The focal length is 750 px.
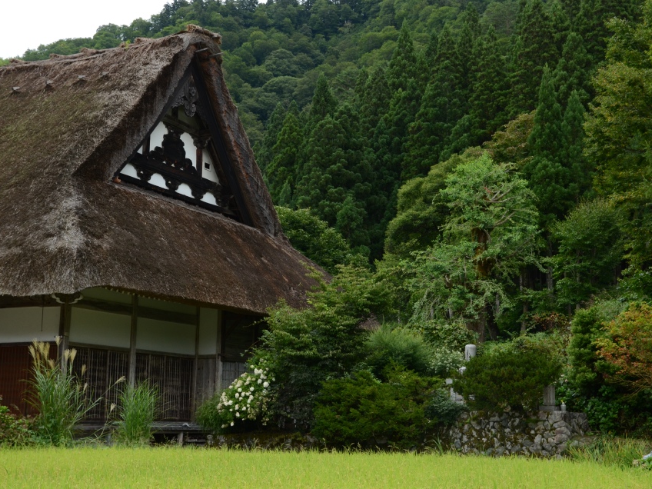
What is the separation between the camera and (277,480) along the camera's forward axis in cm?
597

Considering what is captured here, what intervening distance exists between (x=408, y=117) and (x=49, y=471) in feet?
110

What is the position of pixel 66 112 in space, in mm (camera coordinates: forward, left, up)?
(13217, 4594, 2334)

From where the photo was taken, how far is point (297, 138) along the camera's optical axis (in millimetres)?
38591

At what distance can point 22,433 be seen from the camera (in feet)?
30.6

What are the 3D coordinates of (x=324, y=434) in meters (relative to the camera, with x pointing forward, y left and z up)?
(10.52, 0.02, -2.67)

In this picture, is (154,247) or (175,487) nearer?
(175,487)

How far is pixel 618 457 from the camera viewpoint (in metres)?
8.27

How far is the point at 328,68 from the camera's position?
53594mm

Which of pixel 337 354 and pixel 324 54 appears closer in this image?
pixel 337 354

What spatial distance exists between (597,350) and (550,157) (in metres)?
19.7

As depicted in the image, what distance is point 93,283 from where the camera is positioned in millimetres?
9783

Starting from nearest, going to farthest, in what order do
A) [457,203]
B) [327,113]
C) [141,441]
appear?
[141,441] → [457,203] → [327,113]

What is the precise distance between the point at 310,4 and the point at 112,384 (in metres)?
56.5

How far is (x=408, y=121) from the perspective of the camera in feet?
126

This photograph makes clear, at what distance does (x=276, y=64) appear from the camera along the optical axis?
175 ft

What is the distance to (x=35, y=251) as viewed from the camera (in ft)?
33.1

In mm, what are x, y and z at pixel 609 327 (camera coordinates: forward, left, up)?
(11306, -4284, -1250)

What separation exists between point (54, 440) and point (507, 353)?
6.18 meters

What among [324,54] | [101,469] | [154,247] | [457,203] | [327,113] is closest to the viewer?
[101,469]

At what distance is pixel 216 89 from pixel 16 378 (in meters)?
6.76

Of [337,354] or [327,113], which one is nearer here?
[337,354]

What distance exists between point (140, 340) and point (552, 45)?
94.1 feet
